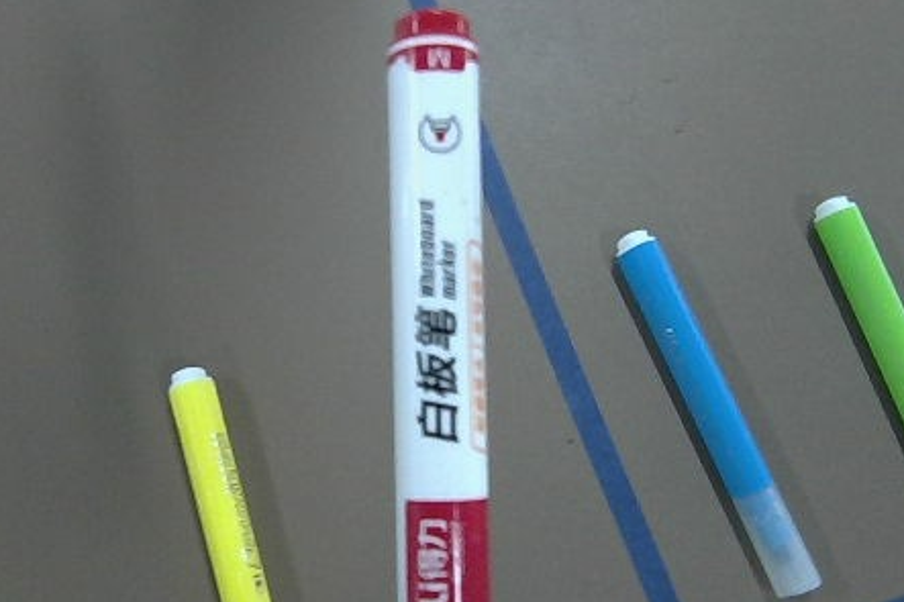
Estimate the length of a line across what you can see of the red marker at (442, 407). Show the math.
Physical span ≈ 1.4 cm
Endpoints: (394, 409), (484, 407)
Span in the image = √((484 − 394)² + (409 − 407)²) = 90 px
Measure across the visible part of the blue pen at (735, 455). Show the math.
Physical span ≈ 13.2 cm
Endpoints: (629, 233), (801, 592)
Span in the image = √((801 − 629)² + (592 − 233)²) = 398 px
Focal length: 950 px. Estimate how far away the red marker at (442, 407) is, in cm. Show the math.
Depth = focal length × physical span / span in the image = 950 × 1.4 / 90 = 14.8 cm
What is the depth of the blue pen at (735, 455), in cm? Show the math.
Depth = focal length × physical span / span in the image = 950 × 13.2 / 398 = 31.5 cm
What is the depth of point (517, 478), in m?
0.33
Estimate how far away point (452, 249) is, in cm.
14.8
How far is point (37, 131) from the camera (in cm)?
35.9
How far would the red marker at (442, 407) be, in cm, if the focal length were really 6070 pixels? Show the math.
Depth = focal length × physical span / span in the image = 6070 × 1.4 / 90 = 94.4 cm
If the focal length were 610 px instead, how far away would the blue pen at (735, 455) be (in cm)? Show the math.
Depth = focal length × physical span / span in the image = 610 × 13.2 / 398 = 20.2 cm
